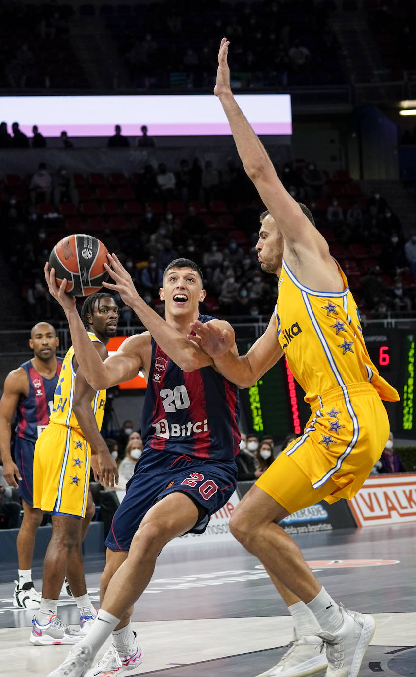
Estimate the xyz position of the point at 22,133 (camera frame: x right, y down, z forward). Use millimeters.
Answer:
(-4987, -5518, 22891)

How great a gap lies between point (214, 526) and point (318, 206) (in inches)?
492

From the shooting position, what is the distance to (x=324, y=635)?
4059 millimetres

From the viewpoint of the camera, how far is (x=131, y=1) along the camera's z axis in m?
27.4

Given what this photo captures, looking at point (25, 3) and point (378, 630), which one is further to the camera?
point (25, 3)

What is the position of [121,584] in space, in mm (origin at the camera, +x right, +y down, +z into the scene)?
(-412, 1167, 4027)

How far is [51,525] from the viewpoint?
11469 mm

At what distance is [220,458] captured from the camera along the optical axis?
467cm

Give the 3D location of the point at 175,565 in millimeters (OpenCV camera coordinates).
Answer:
(-400, 2809, 10516)

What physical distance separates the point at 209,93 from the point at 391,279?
7.71m

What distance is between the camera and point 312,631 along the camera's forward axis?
4.27m

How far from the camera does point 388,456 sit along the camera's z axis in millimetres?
16016

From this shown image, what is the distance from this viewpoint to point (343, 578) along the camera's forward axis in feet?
26.9

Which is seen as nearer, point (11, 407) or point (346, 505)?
point (11, 407)

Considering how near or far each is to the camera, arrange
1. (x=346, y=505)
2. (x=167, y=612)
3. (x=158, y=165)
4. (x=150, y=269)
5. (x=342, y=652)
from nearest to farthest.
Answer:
1. (x=342, y=652)
2. (x=167, y=612)
3. (x=346, y=505)
4. (x=150, y=269)
5. (x=158, y=165)

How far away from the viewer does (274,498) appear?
4117 mm

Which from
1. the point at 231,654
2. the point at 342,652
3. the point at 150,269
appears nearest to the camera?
the point at 342,652

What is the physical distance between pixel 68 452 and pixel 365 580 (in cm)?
333

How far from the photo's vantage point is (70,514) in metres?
6.12

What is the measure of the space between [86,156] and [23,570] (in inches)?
707

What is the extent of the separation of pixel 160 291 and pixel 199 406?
826 mm

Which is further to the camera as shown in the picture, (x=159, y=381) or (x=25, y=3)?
(x=25, y=3)

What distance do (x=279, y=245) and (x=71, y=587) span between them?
3.14 metres
